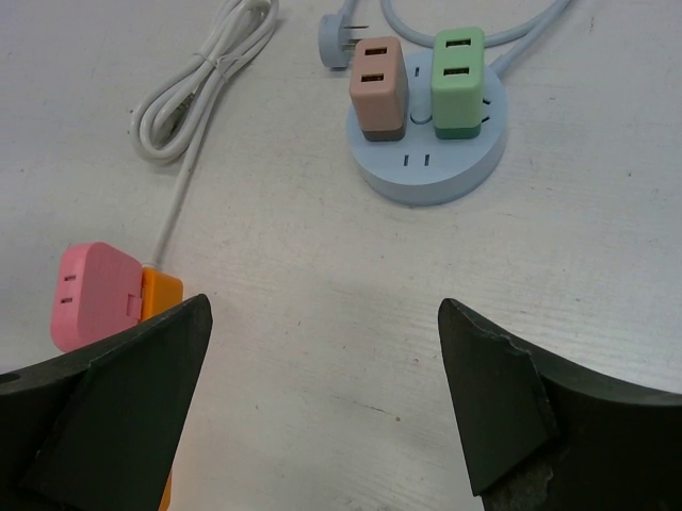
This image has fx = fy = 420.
To wedge a folded napkin into the gap between the brown adapter at (379,95) and the pink adapter at (98,297), which side of the brown adapter at (379,95) should it go against, from the camera's view: left or right?
left
From the camera's view, to which side is the round blue socket hub displaced from the gripper, right or left?
right
Slicing the image top to bottom at a point between the pink adapter at (98,297) and the round blue socket hub, would the pink adapter at (98,297) be in the left or right half?
left
If a banner gradually covered the image from the bottom up, which of the round blue socket hub or the pink adapter at (98,297) would be hidden first?
the pink adapter
If pixels are streamed from the bottom row upward, does the pink adapter at (98,297) arrive before the round blue socket hub?
yes
